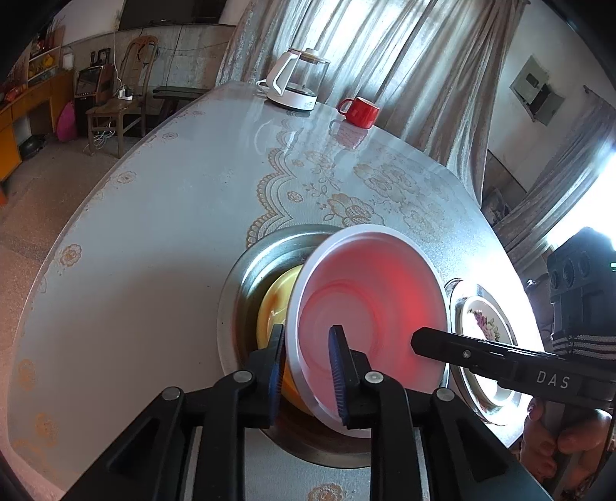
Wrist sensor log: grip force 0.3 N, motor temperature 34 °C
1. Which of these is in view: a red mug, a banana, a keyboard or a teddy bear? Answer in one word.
Mug
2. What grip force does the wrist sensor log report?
0.3 N
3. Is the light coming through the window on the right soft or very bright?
It is very bright, with the window area looking washed out to white.
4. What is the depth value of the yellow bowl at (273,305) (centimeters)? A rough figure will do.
About 14 cm
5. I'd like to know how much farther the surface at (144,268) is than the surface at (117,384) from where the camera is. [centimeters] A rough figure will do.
About 6 cm
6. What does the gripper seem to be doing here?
Stacking or unstacking bowls
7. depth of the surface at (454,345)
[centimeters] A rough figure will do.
About 12 cm
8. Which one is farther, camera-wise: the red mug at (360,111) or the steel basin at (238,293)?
The red mug
